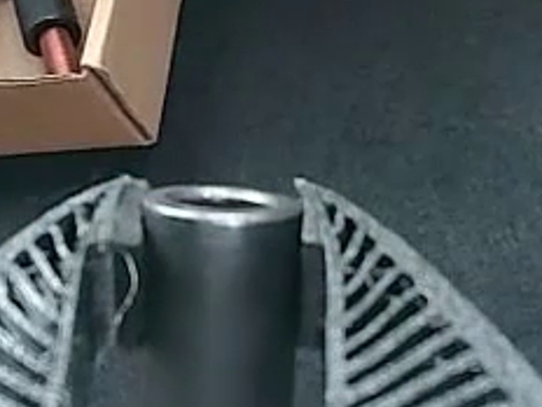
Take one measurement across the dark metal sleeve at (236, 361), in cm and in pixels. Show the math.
Physical size: about 1.9 cm
Endpoints: (138, 354), (294, 366)
Size in pixels = sqrt((294 - 138)^2 + (366 - 354)^2) = 156 px
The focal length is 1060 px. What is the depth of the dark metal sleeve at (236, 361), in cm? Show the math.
Depth = focal length * physical size / size in pixels = 1060 * 1.9 / 156 = 12.9 cm
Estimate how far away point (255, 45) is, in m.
0.324
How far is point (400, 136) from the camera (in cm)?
28.8
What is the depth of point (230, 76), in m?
0.321
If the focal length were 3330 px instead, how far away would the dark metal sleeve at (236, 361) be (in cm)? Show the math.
Depth = focal length * physical size / size in pixels = 3330 * 1.9 / 156 = 40.6 cm
